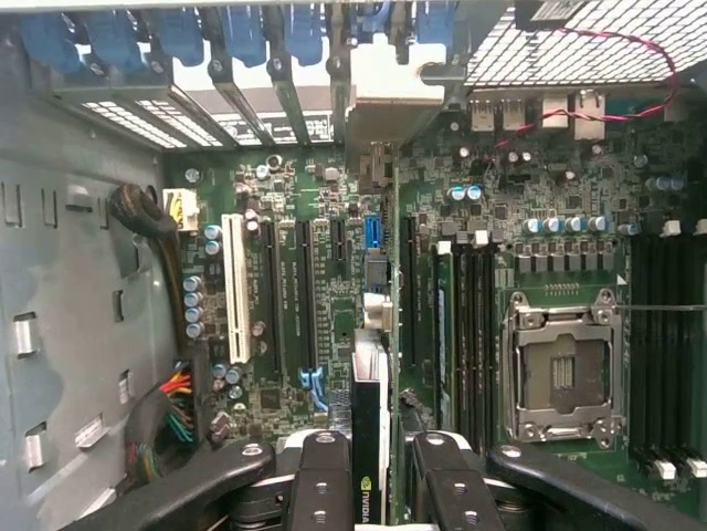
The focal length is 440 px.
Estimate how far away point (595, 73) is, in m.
0.208
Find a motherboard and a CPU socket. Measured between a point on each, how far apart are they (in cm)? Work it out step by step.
Motherboard: at (526, 260), depth ≈ 25.9 cm
CPU socket: at (560, 351), depth ≈ 26.7 cm
Gap across the image ≈ 6.1 cm
Depth gap = 26.7 − 25.9 = 0.8 cm
Total distance = √(gap across the image² + depth gap²) = √(6.1² + 0.8²) = 6.2 cm
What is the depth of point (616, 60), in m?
0.191
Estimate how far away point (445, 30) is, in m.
0.135
